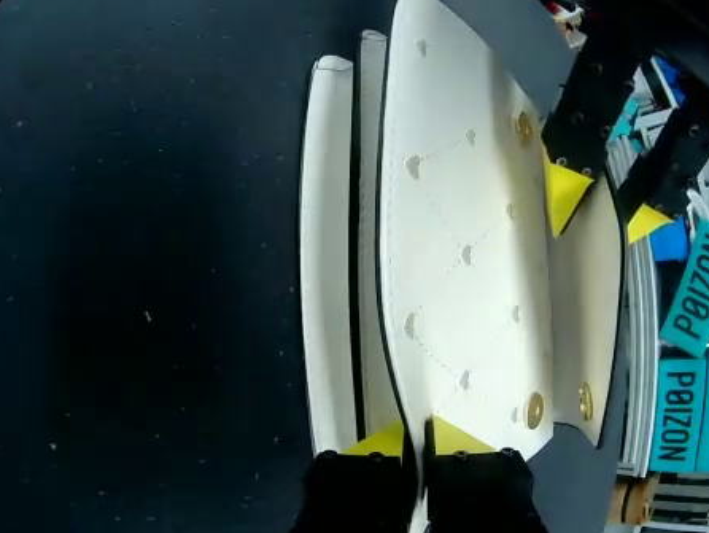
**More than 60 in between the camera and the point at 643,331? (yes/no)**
No.

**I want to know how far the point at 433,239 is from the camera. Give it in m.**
About 0.110 m.

